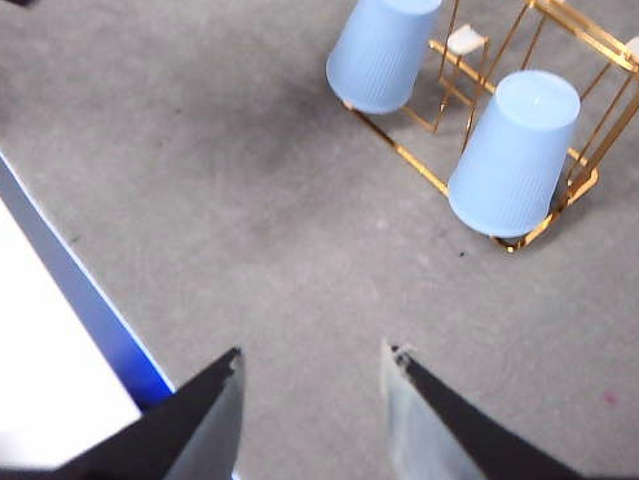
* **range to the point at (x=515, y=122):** 0.38 m
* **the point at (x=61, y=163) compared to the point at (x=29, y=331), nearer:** the point at (x=29, y=331)
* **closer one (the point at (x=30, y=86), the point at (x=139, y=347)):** the point at (x=139, y=347)
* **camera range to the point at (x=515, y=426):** 0.43 m
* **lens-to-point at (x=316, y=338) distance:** 0.46 m
